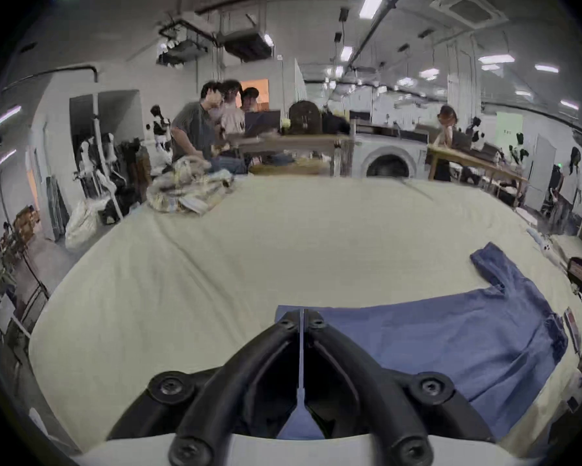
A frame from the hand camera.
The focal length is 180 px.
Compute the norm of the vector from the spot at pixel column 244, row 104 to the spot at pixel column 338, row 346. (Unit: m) 2.15
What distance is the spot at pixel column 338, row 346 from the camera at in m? 0.07
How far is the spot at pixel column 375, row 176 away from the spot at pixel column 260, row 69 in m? 5.61
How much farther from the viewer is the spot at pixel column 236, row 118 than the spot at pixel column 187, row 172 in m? 0.99
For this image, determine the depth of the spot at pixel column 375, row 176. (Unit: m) 1.21
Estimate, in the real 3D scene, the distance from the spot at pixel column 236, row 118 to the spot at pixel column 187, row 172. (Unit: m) 1.37
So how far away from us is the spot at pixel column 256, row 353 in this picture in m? 0.07
